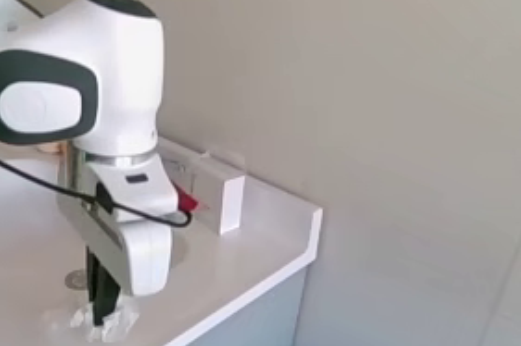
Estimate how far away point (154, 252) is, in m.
0.664
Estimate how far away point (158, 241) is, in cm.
66.1
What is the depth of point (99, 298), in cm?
77.7
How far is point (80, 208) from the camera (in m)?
0.755
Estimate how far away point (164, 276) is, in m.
0.681
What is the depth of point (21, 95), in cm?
59.3
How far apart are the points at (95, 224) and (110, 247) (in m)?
0.038
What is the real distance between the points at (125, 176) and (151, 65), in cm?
10.0
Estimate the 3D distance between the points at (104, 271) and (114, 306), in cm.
6.1
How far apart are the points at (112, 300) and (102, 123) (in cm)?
21.8
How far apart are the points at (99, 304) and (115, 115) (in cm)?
22.6
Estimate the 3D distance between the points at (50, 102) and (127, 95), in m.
0.068
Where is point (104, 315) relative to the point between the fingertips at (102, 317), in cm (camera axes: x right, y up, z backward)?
0.3, 0.3, 1.3
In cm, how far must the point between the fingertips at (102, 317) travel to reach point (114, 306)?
2.5
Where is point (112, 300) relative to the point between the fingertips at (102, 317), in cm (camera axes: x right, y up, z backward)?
1.2, 1.9, 2.5
